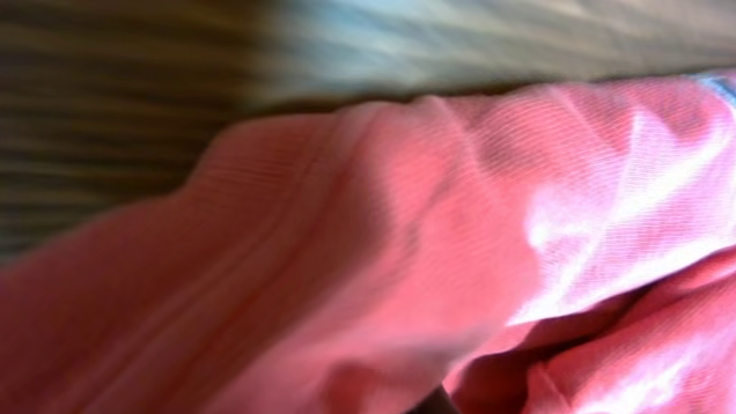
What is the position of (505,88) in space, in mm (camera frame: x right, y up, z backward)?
(28, 24, -77)

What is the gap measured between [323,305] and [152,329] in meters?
0.030

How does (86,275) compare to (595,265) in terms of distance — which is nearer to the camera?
(86,275)

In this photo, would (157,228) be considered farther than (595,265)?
No

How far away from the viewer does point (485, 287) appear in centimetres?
8.0

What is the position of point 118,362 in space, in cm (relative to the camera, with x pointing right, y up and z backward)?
(-4.4, -2.7, -6.5)

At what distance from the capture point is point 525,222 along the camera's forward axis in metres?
0.082

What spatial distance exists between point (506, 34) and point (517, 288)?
2.12 inches

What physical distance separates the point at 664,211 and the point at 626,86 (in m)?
0.038

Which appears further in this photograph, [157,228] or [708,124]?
[708,124]

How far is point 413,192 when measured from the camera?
2.71 inches

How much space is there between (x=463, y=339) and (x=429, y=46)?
60mm

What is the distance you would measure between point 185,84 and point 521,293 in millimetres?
79

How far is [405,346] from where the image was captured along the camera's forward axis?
0.075 m

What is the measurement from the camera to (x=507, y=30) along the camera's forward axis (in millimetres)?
71

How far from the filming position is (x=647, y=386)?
111 mm

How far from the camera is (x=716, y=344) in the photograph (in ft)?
0.370

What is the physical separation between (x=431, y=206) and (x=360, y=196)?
0.014 m

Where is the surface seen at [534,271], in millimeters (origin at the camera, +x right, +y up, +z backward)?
(39, -15, -87)

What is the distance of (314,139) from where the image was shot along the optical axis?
66 millimetres

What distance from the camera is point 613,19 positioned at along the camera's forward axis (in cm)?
7.7
